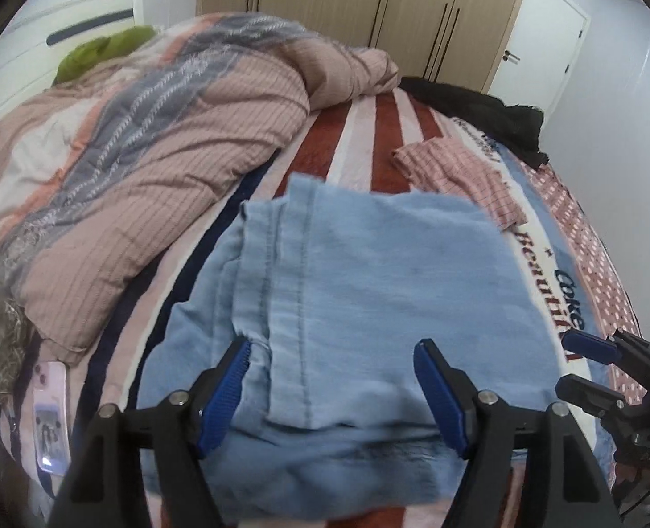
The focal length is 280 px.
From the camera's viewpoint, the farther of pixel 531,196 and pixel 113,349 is pixel 531,196.
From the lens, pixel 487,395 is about 6.3 cm away.
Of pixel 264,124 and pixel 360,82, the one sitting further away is pixel 360,82.
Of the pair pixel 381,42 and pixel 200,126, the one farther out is pixel 381,42.
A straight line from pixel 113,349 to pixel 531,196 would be 89.4 cm long.
